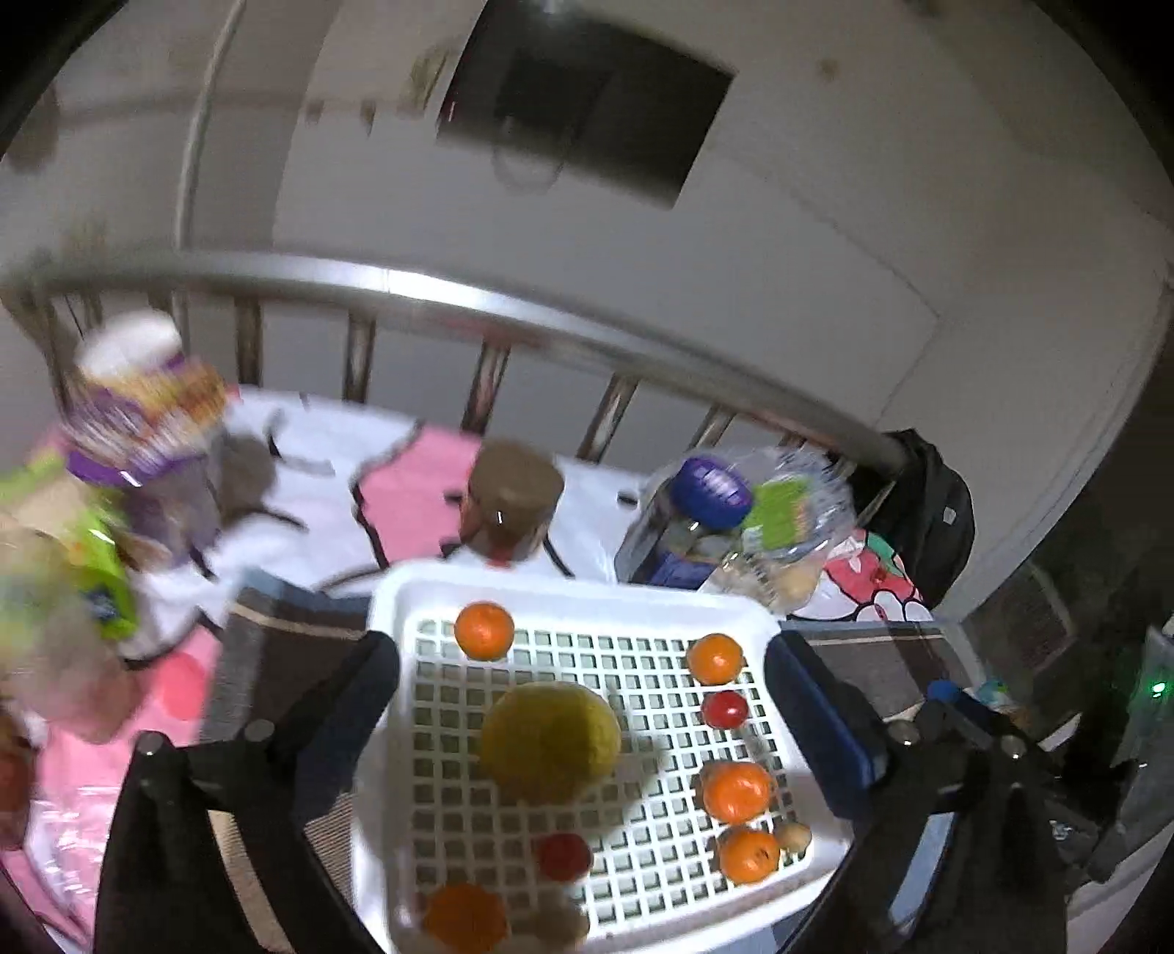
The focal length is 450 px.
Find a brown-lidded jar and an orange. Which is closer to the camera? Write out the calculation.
Brown-lidded jar: at (513, 507), depth ≈ 31.5 cm
Orange: at (485, 630), depth ≈ 25.6 cm
Compare the depths: 25.6 < 31.5
Answer: orange
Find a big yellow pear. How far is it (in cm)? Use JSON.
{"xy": [550, 739], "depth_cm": 18.1}
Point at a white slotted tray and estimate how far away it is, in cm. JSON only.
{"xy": [557, 591], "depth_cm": 30.1}
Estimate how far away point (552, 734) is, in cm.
18.2
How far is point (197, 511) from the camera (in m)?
0.213
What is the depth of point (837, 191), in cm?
112.0
